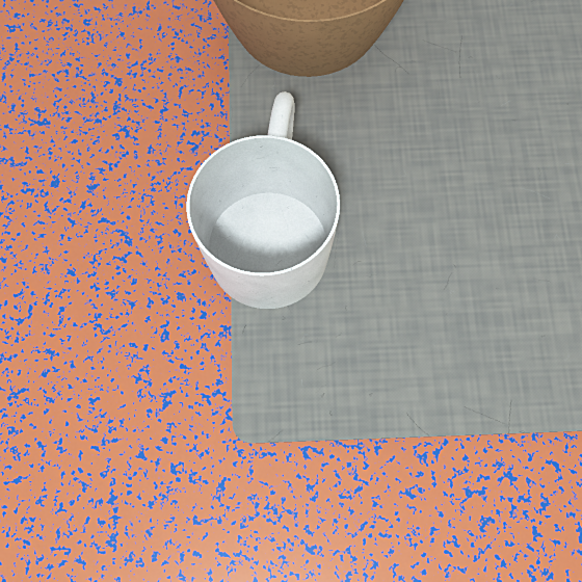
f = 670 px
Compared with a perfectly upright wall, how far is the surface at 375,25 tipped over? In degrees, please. 12
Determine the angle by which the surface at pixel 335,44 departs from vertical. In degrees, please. 12
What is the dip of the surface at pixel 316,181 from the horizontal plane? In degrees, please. 88
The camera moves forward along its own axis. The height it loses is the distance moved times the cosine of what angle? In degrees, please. 17
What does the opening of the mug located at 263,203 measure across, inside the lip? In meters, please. 0.071
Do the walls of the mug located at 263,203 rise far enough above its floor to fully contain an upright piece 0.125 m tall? no
